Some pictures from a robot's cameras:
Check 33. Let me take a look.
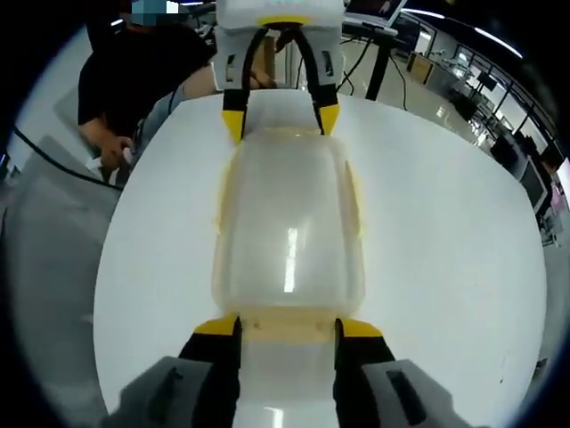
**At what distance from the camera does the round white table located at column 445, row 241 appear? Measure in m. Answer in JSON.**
{"answer_m": 0.149}

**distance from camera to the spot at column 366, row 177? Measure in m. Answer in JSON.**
{"answer_m": 0.175}

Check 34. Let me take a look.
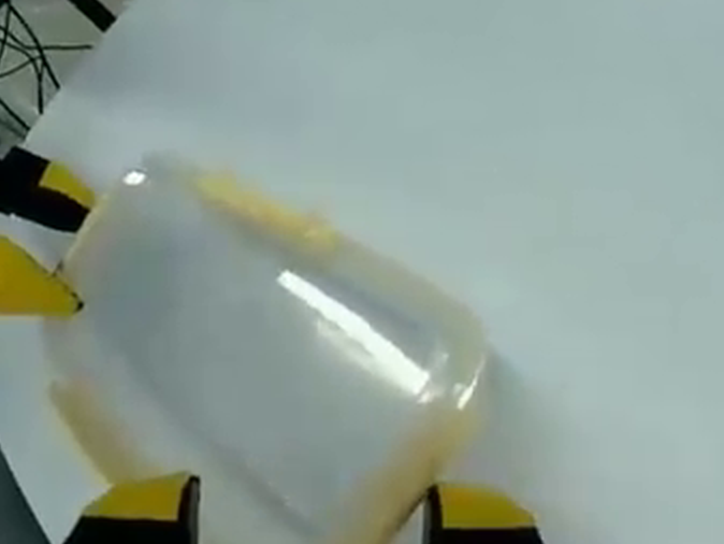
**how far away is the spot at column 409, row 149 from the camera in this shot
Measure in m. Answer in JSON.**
{"answer_m": 0.229}

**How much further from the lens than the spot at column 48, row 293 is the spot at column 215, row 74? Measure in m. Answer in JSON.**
{"answer_m": 0.161}

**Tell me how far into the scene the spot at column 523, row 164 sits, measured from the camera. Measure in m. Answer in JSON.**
{"answer_m": 0.206}

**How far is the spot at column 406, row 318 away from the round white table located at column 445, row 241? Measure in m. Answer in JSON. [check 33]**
{"answer_m": 0.098}

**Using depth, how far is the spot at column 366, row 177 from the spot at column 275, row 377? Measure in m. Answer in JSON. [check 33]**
{"answer_m": 0.197}

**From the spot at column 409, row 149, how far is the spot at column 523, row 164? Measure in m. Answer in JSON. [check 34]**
{"answer_m": 0.059}

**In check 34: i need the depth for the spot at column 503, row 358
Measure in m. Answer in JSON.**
{"answer_m": 0.180}

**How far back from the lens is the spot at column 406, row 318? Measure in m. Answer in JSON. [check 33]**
{"answer_m": 0.121}

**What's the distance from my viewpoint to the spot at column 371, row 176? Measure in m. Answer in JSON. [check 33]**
{"answer_m": 0.177}

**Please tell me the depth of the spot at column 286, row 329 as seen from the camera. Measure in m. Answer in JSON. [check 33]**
{"answer_m": 0.111}

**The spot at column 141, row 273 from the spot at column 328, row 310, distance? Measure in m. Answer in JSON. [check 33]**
{"answer_m": 0.166}

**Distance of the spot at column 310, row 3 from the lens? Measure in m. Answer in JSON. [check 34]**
{"answer_m": 0.302}

